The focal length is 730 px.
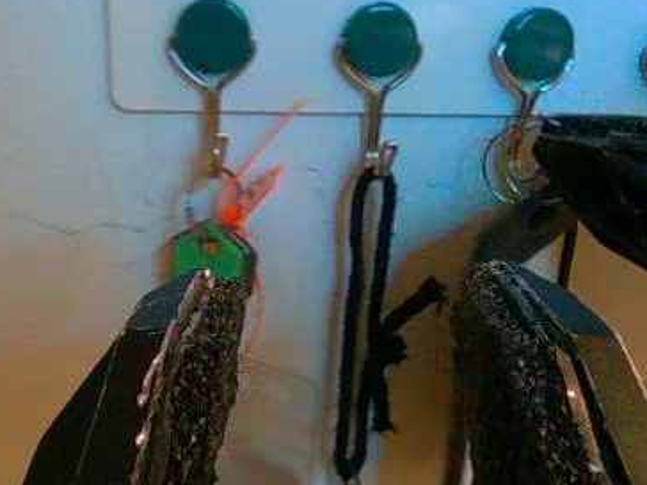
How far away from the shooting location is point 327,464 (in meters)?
0.17

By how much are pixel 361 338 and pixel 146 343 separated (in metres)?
0.08

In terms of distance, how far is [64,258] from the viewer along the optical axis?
0.15m

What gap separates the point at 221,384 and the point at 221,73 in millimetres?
64

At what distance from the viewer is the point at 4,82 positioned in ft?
0.43

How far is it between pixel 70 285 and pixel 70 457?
0.278 feet

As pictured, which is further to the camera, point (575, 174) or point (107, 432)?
point (575, 174)

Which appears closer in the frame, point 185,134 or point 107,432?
point 107,432

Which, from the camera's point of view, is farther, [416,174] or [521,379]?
[416,174]

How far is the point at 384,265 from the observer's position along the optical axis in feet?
0.51

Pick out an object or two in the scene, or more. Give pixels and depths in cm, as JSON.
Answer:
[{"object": "orange tag", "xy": [249, 196], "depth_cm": 14.9}, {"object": "key", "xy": [363, 331], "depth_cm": 16.1}]

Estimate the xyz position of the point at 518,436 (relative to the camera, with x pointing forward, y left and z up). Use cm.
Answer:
(8.3, -2.1, -2.1)

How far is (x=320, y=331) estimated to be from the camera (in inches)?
6.35

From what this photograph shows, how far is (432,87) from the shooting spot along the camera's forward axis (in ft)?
0.48

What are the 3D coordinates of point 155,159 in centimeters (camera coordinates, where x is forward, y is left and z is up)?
(14.4, 3.4, 1.7)

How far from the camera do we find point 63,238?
0.480ft

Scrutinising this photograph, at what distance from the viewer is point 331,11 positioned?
13.7 centimetres
